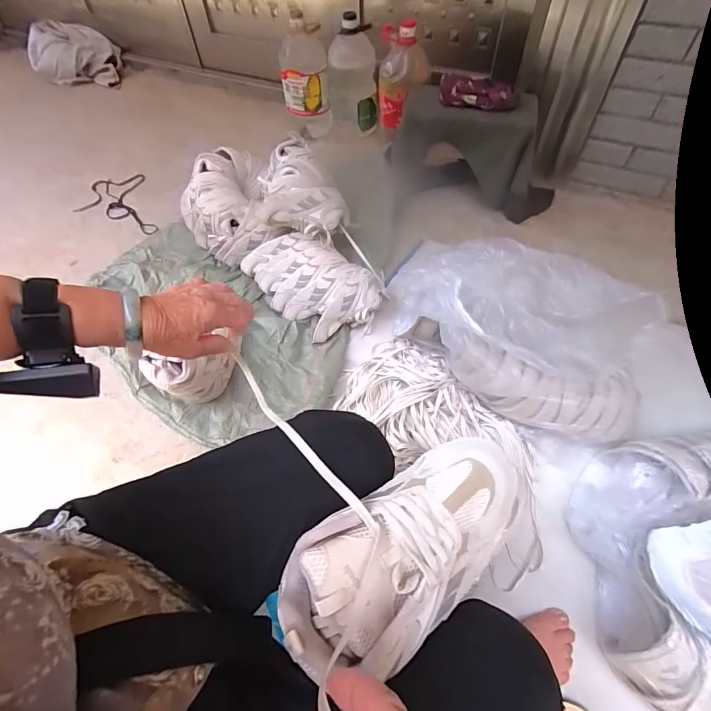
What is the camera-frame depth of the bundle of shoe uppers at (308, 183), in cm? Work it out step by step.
Opposite edges: (296, 135), (296, 231)
True size parallel to the image plane ≈ 23.8 cm
Apparent size = 231 - 135 = 96 px
Focal length ≈ 390 px
Depth = focal length × true size / apparent size = 390 × 23.8 / 96 = 96.7 cm
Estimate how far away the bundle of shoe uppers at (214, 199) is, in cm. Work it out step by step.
Opposite edges: (234, 149), (217, 259)
True size parallel to the image plane ≈ 30.3 cm
Apparent size = √((234 - 217)² + (259 - 149)²) = 111 px
Depth = focal length × true size / apparent size = 390 × 30.3 / 111 = 106.5 cm
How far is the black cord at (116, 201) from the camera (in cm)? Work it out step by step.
Opposite edges: (74, 209), (158, 229)
True size parallel to the image plane ≈ 27.9 cm
Apparent size = √((158 - 74)² + (229 - 209)²) = 86 px
Depth = focal length × true size / apparent size = 390 × 27.9 / 86 = 126.5 cm
